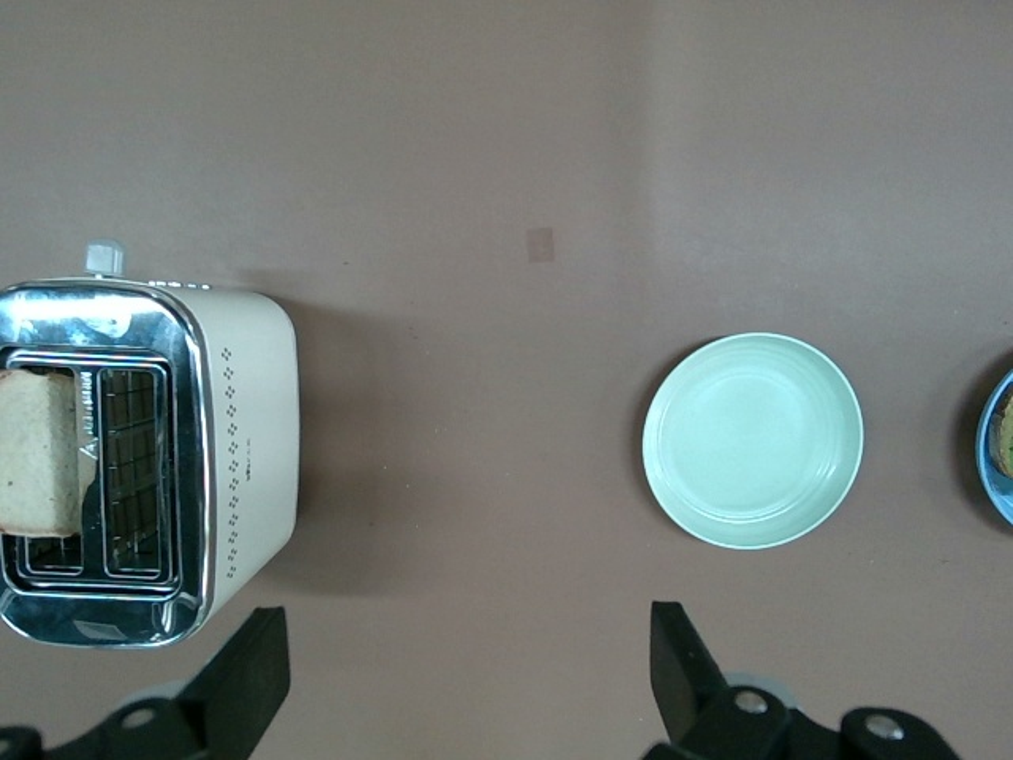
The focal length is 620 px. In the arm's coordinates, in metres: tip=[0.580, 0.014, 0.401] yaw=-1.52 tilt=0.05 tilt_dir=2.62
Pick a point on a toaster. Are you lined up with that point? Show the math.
Toaster: pixel (184, 371)
Going straight down, the gripper lands at: (513, 395)
Error right in the image ≈ -0.204 m
Error up in the image ≈ 0.045 m
Image right, in the arm's axes = (cos(yaw), sin(yaw)) = (cos(-1.52), sin(-1.52)) = (0.051, -0.999)
Image up, in the arm's axes = (-sin(yaw), cos(yaw)) = (0.999, 0.051)
Move = error right × image right + error up × image up = -0.204 × (0.051, -0.999) + 0.045 × (0.999, 0.051) = (0.035, 0.206) m
Target = tip + move = (0.580, 0.014) + (0.035, 0.206) = (0.615, 0.220) m
Distance to move = √(0.035² + 0.206²) = 0.209 m
Lined up (within 0.02 m)? 0.209 ≥ 0.02, so no
